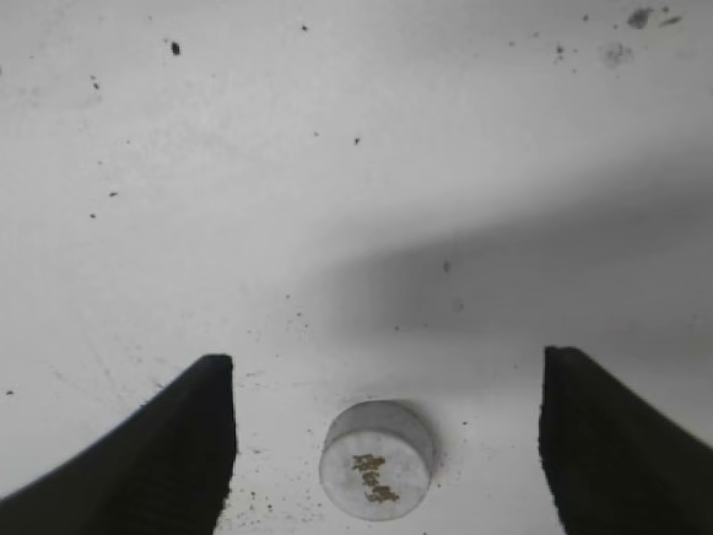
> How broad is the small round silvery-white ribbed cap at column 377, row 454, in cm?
About 2.8 centimeters across.
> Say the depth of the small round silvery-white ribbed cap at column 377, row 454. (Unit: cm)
It's roughly 15.2 centimeters from the lens.
